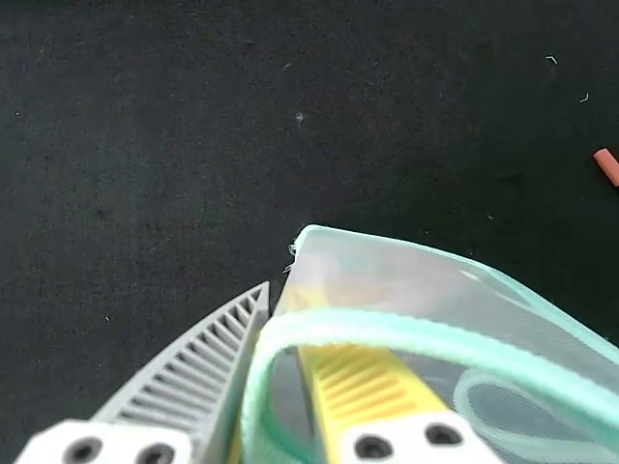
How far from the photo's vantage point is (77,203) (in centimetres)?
25.7

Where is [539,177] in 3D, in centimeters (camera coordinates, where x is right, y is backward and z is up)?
(13.6, -25.1, 2.8)

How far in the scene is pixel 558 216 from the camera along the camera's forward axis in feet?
0.816

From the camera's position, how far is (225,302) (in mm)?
247

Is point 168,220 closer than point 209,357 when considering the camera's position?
No

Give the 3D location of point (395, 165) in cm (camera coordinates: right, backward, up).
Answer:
(5.5, -25.4, 3.5)

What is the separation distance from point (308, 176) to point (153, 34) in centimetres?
12.8

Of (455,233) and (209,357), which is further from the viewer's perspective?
(455,233)

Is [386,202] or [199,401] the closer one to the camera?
[199,401]

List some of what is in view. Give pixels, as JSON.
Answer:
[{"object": "pouch", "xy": [427, 290]}]

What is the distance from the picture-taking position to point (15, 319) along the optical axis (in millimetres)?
251

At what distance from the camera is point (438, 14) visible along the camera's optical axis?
26.4 centimetres

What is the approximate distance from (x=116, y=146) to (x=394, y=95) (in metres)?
0.166

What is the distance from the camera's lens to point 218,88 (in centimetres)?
26.2

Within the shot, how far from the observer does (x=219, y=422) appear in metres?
0.084

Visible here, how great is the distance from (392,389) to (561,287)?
0.655ft

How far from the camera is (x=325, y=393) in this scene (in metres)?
0.091

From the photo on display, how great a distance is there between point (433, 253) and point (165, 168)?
0.528 feet
